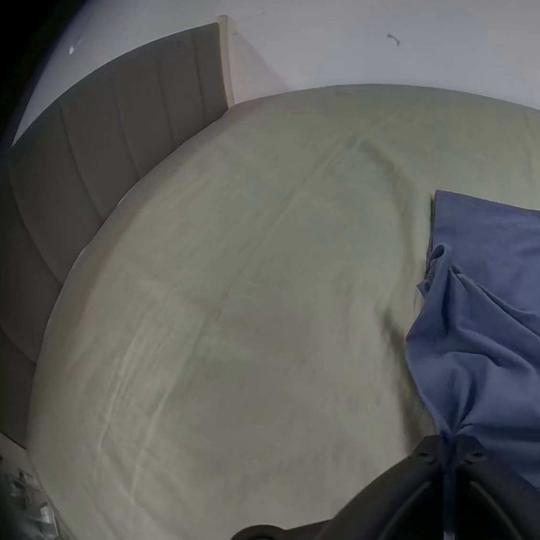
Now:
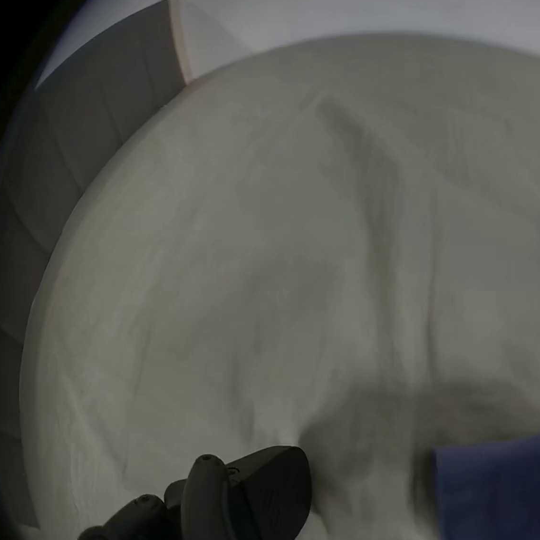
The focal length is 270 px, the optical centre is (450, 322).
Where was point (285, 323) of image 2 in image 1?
[346, 242]
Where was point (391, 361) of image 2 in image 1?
[387, 255]
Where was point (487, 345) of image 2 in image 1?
[424, 253]
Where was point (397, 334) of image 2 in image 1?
[390, 248]
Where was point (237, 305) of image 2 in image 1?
[324, 236]
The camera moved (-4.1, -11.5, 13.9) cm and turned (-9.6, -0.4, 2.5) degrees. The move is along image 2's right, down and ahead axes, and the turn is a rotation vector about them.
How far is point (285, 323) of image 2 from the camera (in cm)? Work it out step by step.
Match in image 1: (346, 242)
Lens distortion: too large to triangulate
Depth by eye ≈ 9.3 cm
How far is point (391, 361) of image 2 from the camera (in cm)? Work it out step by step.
Match in image 1: (387, 255)
Lens distortion: small
Corrected for the turn = (387, 255) rotated by (9.6, 0.4, -2.5) degrees = (381, 208)
Shift in y = 208 - 361 = -153 px
Pixels from centre = 208 - 322 = -114 px
Depth = (focal length * move down - pixels from centre * move ahead) / shift = (270 * (-11.5) - (-114) * 13.9) / (-153) = (-3105 - (-1584.6)) / (-153) = -1520.4 / (-153) = 9.9 cm
